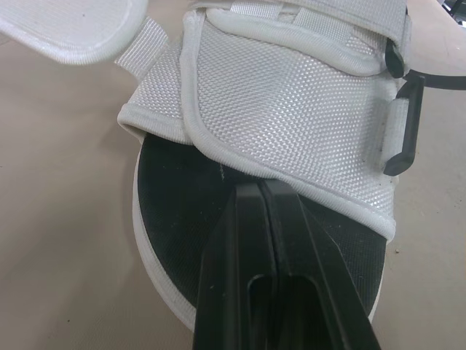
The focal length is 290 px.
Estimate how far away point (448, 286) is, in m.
0.107
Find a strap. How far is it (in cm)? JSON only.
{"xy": [146, 47], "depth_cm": 10.9}
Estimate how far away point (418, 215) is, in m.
0.128
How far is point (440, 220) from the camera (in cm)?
12.9
